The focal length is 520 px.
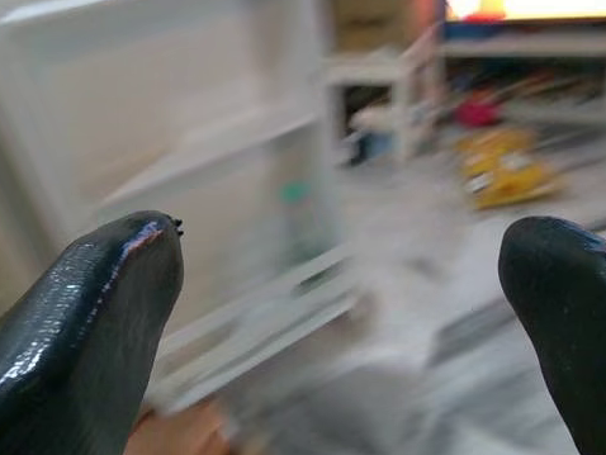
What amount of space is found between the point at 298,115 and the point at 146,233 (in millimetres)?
667

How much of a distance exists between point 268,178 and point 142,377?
712mm

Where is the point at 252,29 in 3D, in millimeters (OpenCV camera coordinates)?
(-67, -265, 686)

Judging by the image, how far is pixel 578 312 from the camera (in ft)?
0.255

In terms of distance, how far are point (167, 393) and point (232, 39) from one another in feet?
1.667

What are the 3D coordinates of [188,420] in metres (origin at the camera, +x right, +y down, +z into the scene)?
(-0.190, 0.318, 0.875)

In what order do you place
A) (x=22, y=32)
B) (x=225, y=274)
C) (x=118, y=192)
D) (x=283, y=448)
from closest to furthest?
(x=22, y=32)
(x=118, y=192)
(x=225, y=274)
(x=283, y=448)

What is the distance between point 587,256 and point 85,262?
0.072 meters

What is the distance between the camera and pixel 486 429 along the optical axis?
37.83 inches

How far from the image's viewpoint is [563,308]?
0.268 feet

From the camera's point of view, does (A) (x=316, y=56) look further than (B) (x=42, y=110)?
Yes

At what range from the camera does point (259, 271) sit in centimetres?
84.0

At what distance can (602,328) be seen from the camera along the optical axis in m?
0.072

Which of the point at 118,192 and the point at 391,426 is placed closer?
the point at 118,192

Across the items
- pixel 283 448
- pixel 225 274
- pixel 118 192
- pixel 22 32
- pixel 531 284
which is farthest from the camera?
pixel 283 448

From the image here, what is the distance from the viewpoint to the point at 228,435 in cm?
93.1

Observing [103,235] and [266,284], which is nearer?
[103,235]

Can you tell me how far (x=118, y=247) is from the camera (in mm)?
76

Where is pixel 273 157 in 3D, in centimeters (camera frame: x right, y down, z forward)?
(-4.5, -10.4, 76.9)

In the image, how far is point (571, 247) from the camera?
81 millimetres

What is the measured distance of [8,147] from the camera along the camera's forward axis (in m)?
0.597

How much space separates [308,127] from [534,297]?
0.674 m

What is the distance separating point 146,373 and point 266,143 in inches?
25.40
